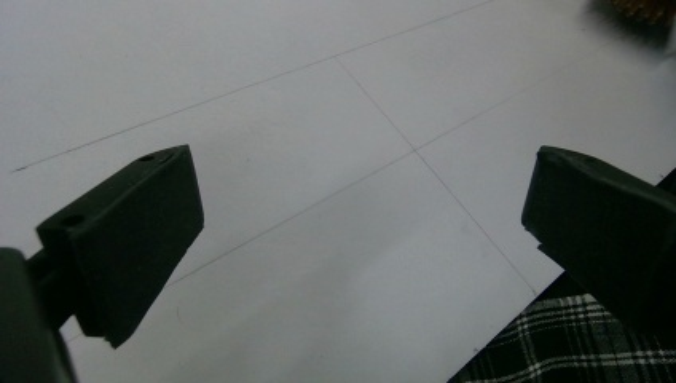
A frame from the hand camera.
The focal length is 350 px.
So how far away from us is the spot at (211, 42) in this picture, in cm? ~23.6 centimetres.
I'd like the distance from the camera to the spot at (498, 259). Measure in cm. ~19.5 centimetres.
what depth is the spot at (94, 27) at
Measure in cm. ~22.5 centimetres.
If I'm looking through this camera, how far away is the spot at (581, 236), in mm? ~77 millimetres.
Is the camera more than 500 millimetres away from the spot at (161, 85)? No.
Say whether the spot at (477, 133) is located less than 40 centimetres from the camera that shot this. Yes.
